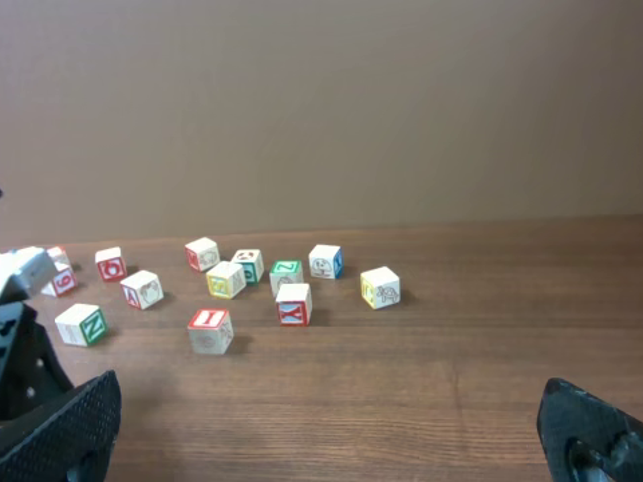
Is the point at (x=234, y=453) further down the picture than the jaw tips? Yep.
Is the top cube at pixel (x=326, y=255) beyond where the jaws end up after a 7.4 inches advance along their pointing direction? Yep.
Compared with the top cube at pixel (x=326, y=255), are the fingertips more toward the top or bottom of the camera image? Bottom.
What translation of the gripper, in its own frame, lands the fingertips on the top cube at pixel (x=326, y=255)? Left 0.2 inches, then down 6.0 inches, then forward 14.8 inches.
